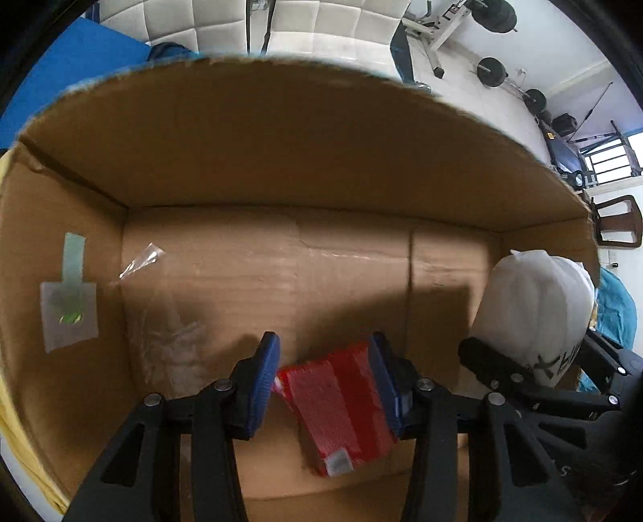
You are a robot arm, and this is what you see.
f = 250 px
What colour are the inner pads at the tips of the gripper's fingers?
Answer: Blue
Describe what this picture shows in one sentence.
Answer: A wide-angle view looks down into an open cardboard box where a black gripper with blue-tipped fingers is positioned around a red packet, with a white wrapped object at the right and gym weights in the background.
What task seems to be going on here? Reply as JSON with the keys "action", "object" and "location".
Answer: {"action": "picking up or placing", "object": "red packet", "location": "inside a cardboard box"}
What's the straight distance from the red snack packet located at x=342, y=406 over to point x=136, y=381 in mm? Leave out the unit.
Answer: 141
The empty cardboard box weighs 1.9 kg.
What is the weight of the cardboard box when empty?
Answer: 1.9 kg
